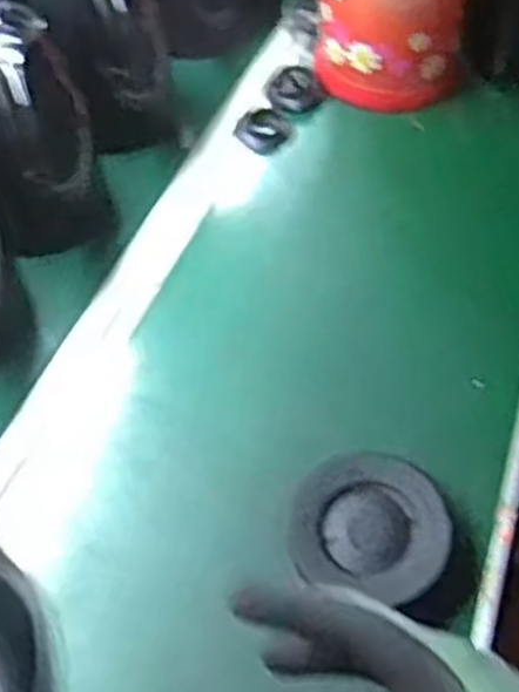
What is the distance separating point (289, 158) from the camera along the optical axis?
35.01 inches

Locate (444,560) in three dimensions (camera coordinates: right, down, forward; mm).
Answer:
(122, 138, 608)

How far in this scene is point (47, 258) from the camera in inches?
30.66

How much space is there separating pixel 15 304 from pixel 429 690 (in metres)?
0.511

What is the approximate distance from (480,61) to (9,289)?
541 mm

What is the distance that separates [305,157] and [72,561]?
0.440 metres

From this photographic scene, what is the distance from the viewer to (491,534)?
25.51 inches

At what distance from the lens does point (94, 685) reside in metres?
0.609

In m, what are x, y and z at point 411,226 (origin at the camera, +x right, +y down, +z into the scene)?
(0.153, -0.120, 0.899)

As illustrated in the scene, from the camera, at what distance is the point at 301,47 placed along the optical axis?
3.301 feet

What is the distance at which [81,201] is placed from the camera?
2.630 ft

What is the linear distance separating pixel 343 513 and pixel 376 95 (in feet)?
1.526

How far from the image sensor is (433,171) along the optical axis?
0.911m

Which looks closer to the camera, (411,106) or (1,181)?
(1,181)

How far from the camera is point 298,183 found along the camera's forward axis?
0.885 m

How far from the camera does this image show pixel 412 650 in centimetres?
34.7

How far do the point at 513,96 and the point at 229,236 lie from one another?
34.6 cm

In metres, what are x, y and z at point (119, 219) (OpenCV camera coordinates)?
(-0.126, -0.116, 0.834)
